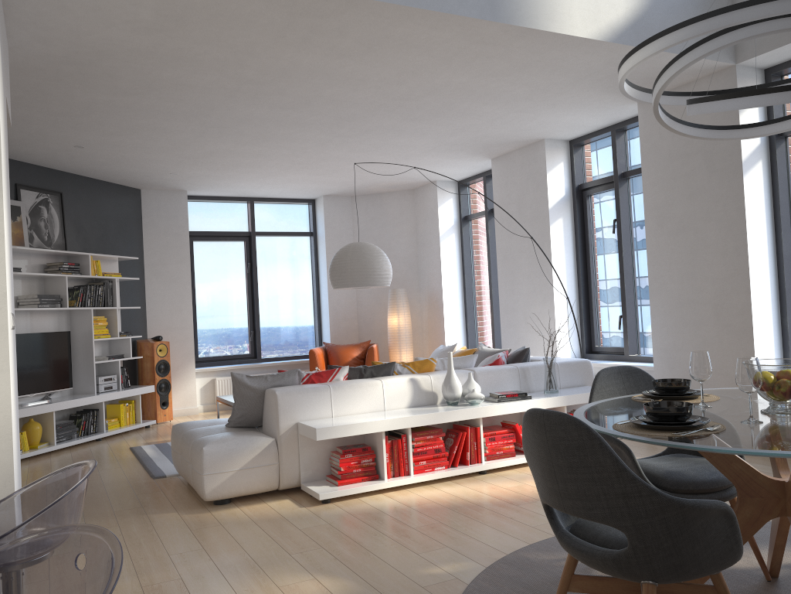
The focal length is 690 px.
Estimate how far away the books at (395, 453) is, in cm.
482.9
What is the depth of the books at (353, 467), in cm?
474.0
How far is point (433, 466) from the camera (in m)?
4.899
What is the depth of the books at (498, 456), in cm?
522.0
